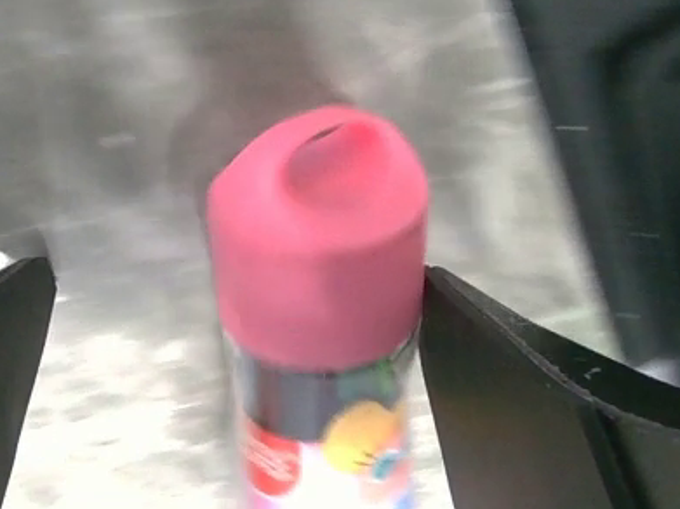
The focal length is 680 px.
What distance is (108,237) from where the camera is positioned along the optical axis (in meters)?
0.148

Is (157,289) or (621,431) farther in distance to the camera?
(157,289)

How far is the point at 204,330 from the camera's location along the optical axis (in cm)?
17.2

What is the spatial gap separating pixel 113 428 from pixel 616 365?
134 mm

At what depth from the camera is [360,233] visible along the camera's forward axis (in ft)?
0.421

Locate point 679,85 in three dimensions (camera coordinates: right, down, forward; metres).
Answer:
(0.077, -0.039, 0.161)

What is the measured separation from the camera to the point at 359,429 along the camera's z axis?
145mm

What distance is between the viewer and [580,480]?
79 mm

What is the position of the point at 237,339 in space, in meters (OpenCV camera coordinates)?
(-0.022, 0.018, 0.144)

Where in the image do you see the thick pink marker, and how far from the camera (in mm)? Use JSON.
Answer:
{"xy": [317, 237], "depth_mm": 126}

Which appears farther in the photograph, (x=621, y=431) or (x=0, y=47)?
(x=0, y=47)

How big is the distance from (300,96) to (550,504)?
9.0cm

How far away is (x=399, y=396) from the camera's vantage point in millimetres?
149

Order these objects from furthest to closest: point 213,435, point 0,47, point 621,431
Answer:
point 213,435 > point 0,47 > point 621,431

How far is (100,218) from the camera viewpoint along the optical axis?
144 millimetres

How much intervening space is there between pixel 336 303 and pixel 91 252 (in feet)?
0.193

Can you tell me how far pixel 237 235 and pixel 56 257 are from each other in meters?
0.047

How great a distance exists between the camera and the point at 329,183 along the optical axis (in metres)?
0.132
